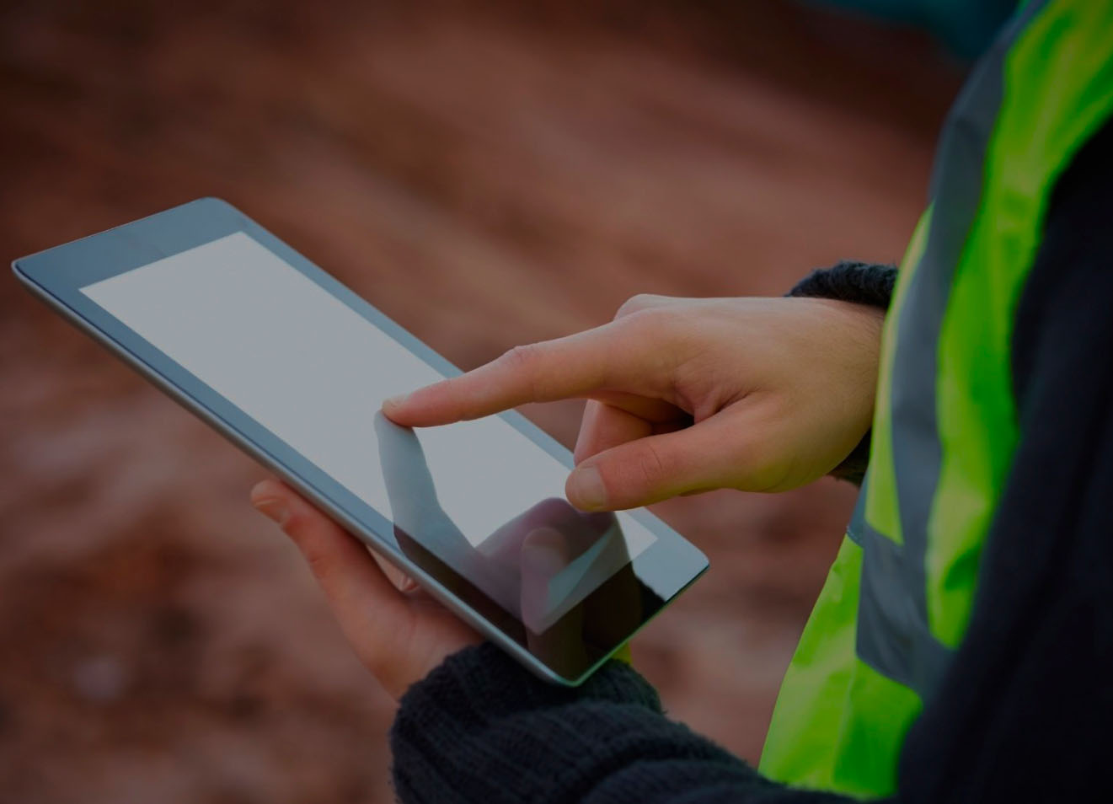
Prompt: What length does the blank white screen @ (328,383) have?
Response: The estimate for the length of the blank white screen @ (328,383) is 185mm.

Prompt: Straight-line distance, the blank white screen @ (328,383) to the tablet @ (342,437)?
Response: The segment joining the blank white screen @ (328,383) and the tablet @ (342,437) has a length of 24mm.

